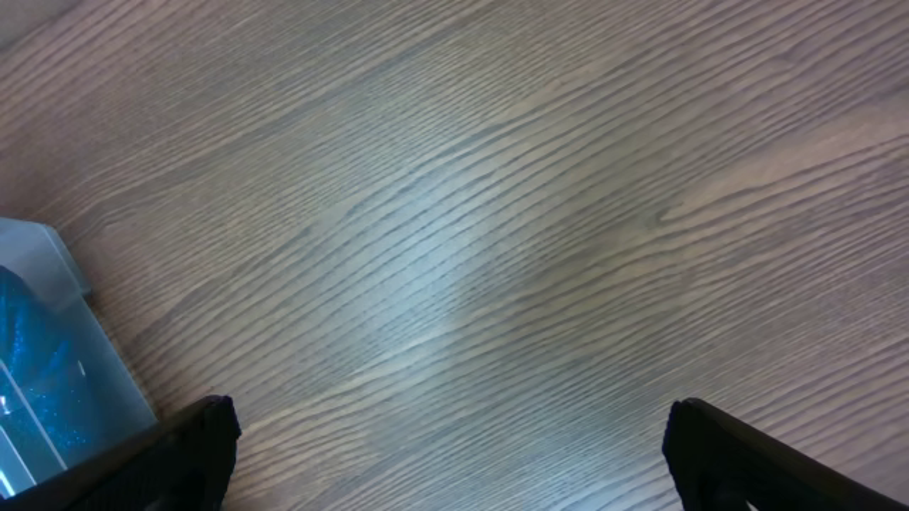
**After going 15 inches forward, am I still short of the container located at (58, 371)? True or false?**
false

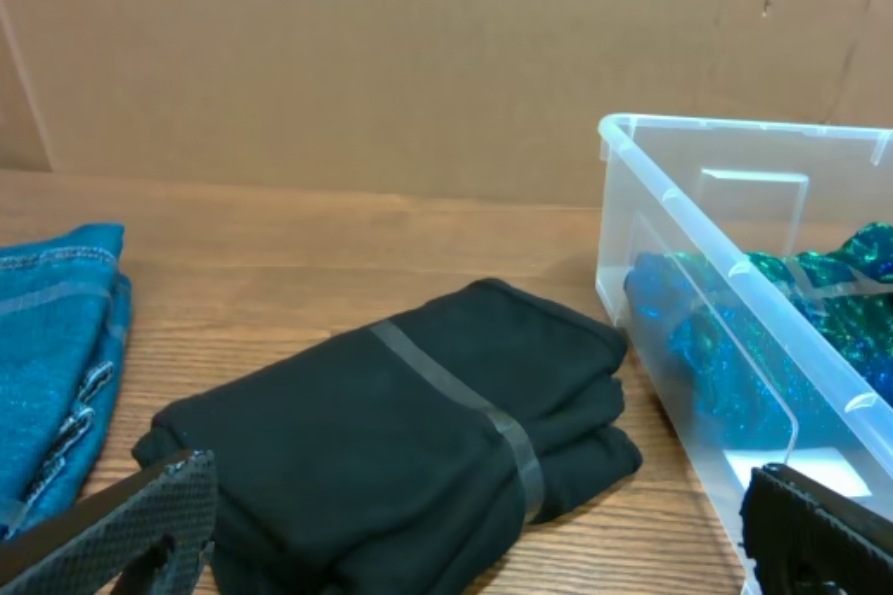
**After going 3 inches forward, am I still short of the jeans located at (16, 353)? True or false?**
true

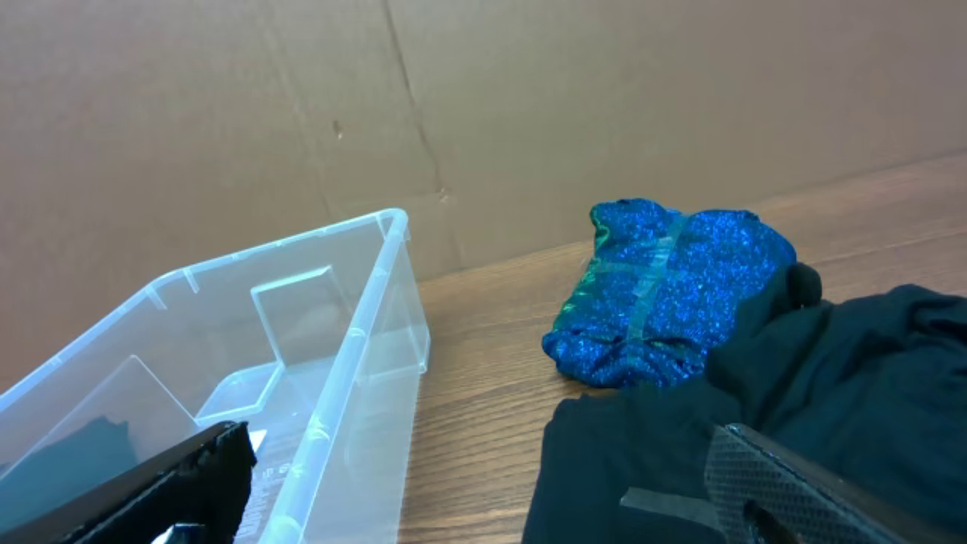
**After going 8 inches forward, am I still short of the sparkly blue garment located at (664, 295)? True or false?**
true

